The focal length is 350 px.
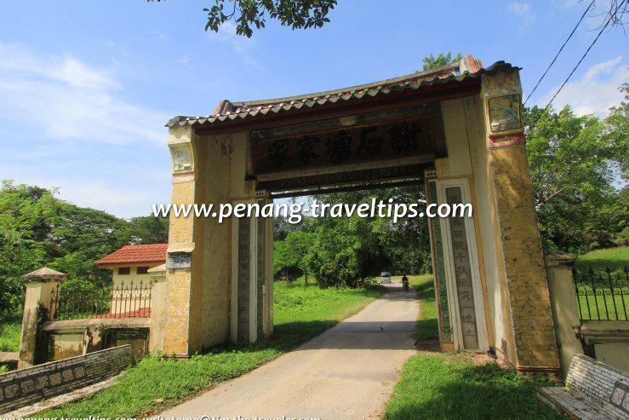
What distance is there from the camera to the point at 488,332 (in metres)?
6.56

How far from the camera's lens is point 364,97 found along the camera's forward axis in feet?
20.4

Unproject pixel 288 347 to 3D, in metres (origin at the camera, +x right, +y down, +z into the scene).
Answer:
(-0.59, 3.06, 7.76)

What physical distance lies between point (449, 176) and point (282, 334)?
18.6 ft

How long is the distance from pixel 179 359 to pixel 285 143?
5.32m

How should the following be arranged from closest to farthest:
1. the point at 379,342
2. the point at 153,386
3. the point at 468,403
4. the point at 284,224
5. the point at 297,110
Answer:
the point at 468,403
the point at 153,386
the point at 297,110
the point at 379,342
the point at 284,224

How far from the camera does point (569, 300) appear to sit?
16.1 feet

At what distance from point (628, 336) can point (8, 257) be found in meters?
18.3

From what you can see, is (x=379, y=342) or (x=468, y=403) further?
(x=379, y=342)

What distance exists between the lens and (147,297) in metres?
7.81

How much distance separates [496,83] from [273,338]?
706cm

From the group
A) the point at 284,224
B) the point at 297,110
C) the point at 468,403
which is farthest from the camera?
the point at 284,224

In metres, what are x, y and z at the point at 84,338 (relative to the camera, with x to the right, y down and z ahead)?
(-4.75, 2.66, 7.16)

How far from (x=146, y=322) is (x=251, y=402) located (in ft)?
11.8

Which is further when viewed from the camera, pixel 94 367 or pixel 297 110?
pixel 297 110

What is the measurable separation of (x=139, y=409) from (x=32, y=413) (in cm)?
114

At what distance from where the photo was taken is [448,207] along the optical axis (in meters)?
7.14

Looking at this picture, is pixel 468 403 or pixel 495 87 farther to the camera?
pixel 495 87

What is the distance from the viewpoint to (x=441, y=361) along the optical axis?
5922mm

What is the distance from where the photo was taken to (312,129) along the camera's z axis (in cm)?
833

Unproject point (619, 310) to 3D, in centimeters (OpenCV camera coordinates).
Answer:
(801, 264, 918)

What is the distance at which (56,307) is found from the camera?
7.66 m

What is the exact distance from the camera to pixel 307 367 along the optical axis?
609 cm
